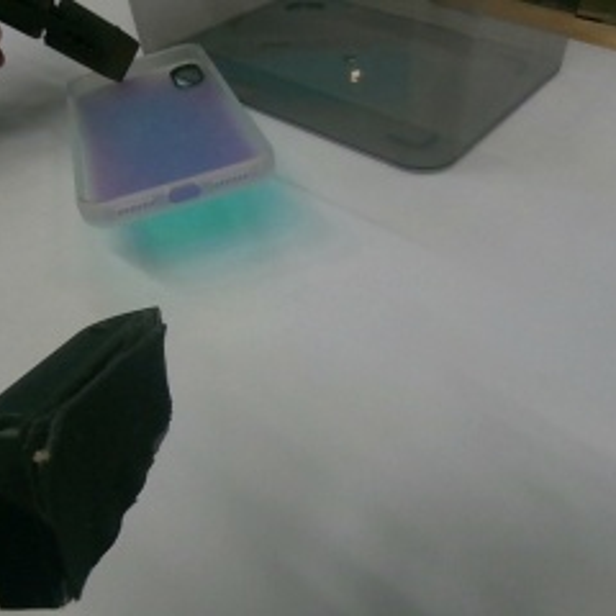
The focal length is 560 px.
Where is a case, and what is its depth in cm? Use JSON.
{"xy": [170, 137], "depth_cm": 23.9}
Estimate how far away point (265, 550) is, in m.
0.15
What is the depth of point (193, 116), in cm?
25.1
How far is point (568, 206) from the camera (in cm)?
25.2
